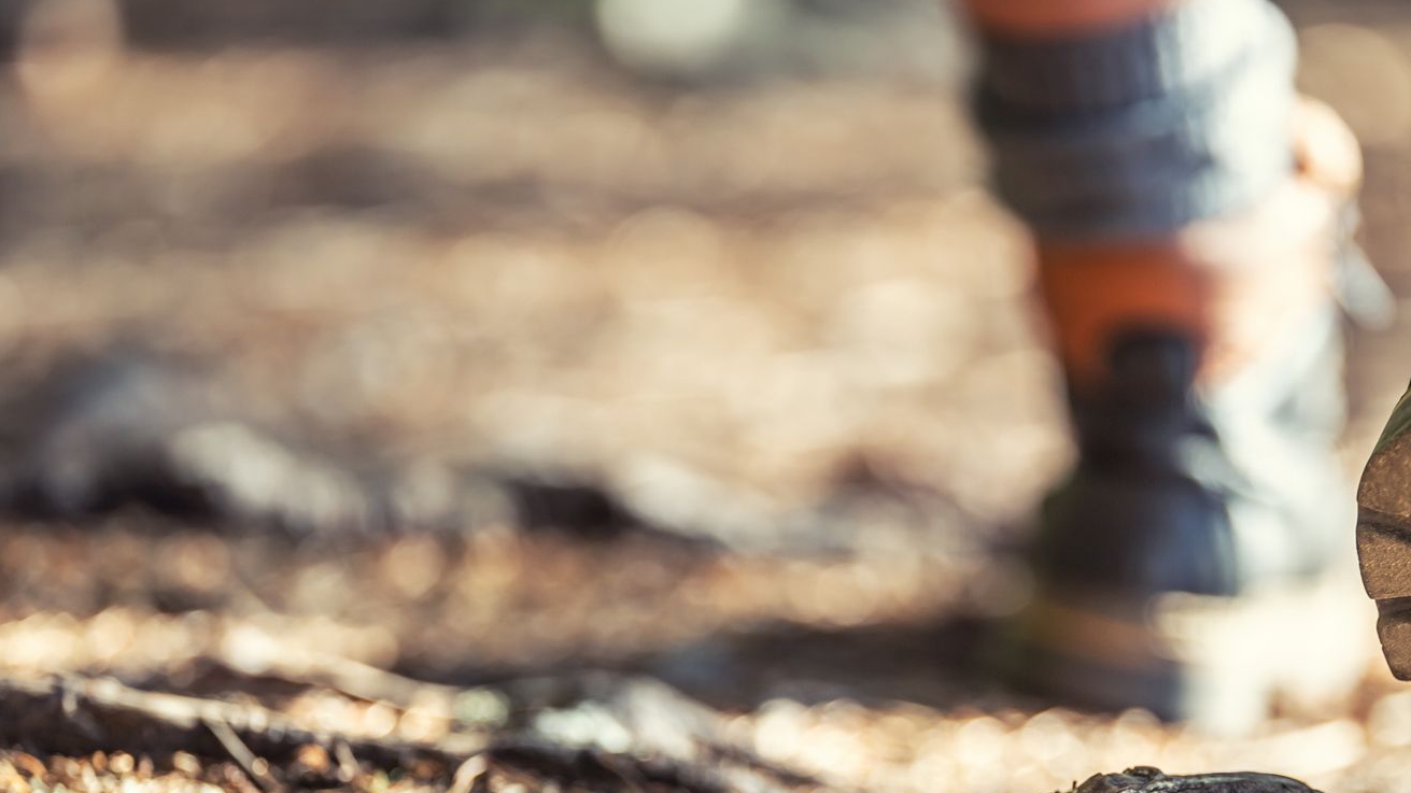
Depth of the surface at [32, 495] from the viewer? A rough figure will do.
Along the camera's viewing axis, the surface at [32, 495] is 4 feet out.

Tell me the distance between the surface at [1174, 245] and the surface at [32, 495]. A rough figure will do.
Measured point to point, the surface at [1174, 245] and the surface at [32, 495] are 2 feet apart.

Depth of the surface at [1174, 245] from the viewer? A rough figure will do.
Measured from the camera, the surface at [1174, 245] is 4 feet away.

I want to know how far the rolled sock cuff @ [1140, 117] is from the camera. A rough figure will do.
The rolled sock cuff @ [1140, 117] sits 4 feet from the camera.

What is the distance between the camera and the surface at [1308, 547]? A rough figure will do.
From the lens, the surface at [1308, 547] is about 4 feet away.

